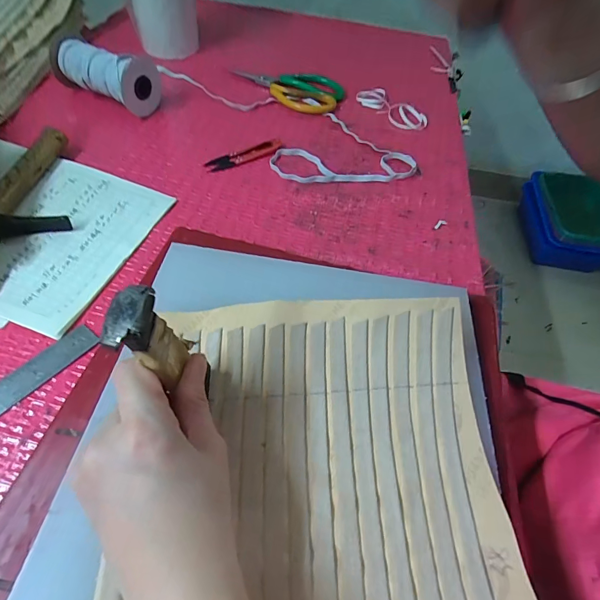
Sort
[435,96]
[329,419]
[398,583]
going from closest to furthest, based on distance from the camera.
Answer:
[398,583]
[329,419]
[435,96]

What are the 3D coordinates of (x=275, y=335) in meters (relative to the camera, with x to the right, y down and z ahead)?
(-0.017, 0.025, 0.262)

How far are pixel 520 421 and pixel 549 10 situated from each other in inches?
15.10

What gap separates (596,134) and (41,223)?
45.9 cm

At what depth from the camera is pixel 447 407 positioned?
0.249 m

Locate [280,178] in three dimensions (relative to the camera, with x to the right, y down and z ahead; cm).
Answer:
(-2.3, -14.4, 44.1)

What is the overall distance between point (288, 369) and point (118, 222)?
252mm

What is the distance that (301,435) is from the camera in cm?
23.4

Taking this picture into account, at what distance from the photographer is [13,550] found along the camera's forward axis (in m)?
0.208

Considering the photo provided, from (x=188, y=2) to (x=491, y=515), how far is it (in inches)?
29.96

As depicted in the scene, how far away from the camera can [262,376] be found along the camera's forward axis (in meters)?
0.252

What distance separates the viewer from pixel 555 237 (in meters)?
1.385

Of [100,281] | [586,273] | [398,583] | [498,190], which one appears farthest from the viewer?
[498,190]

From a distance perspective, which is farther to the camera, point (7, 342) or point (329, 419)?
point (7, 342)

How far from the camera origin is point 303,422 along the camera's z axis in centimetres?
23.9

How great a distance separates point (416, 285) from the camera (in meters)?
0.316

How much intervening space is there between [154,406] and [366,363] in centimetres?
14.5

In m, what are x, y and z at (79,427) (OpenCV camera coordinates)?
(-0.146, 0.085, 0.247)

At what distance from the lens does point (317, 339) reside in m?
0.261

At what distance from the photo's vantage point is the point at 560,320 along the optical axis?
131.4 cm

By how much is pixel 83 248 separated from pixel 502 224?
60.27 inches

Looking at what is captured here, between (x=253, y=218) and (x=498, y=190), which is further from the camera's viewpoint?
(x=498, y=190)
